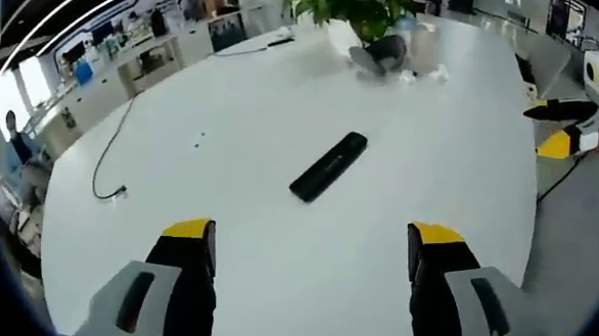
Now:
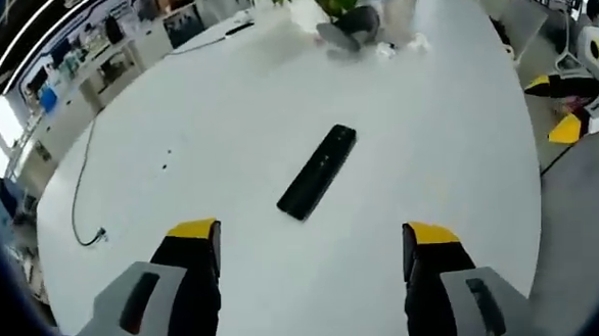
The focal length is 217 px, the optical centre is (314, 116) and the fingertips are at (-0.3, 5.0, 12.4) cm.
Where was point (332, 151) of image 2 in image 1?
[345, 152]
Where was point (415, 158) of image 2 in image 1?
[417, 169]
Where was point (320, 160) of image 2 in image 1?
[333, 158]
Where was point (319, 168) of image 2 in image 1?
[331, 163]
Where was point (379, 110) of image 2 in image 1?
[393, 127]
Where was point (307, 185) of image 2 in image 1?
[318, 176]
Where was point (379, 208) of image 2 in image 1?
[382, 205]
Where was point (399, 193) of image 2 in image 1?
[399, 195]
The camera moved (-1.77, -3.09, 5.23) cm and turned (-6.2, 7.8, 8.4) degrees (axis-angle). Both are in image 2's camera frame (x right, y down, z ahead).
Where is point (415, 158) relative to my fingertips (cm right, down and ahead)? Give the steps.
Same point in image 1: (417, 169)
Lens distortion: large, but it mostly cancels out here
With the camera's turn undone = (417, 169) rotated by (6.2, -7.8, -8.4) degrees = (386, 130)
Shift in x = 386 − 415 = -29 px
Pixels from centre = 386 − 314 = 72 px
Depth = (focal length × move right − pixels from centre × move ahead) / shift = (217 × (-1.77) − 72 × 5.23) / (-29) = (-384.09 − 376.56) / (-29) = -760.65 / (-29) = 26.2 cm
Right of the camera ≈ 13.4 cm
Down from the camera ≈ 5.6 cm
From the fingertips = (right, down, depth) − fingertips = (13.4, 5.6, 26.2) − (-0.3, 5.0, 12.4) = (13.7, 0.6, 13.8) cm
Between the fingers? no
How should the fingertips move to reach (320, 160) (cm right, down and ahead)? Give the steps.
Same point in image 1: (333, 158)
Lens distortion: small
With the camera's turn undone = (333, 158) rotated by (6.2, -7.8, -8.4) degrees = (308, 133)
Shift in y = 133 − 160 = -27 px
Pixels from centre = 133 − 116 = 17 px
Depth = (focal length × move down − pixels from centre × move ahead) / shift = (217 × (-3.09) − 17 × 5.23) / (-27) = (-670.53 − 88.91) / (-27) = -759.44 / (-27) = 28.1 cm
Right of the camera = (x − centre x) × depth / focal length = (320 − 314) × 28.1 / 217 = 0.8 cm
Down from the camera = (y − centre y) × depth / focal length = (160 − 116) × 28.1 / 217 = 5.7 cm
From the fingertips = (right, down, depth) − fingertips = (0.8, 5.7, 28.1) − (-0.3, 5.0, 12.4) = (1.1, 0.7, 15.7) cm
Between the fingers? no
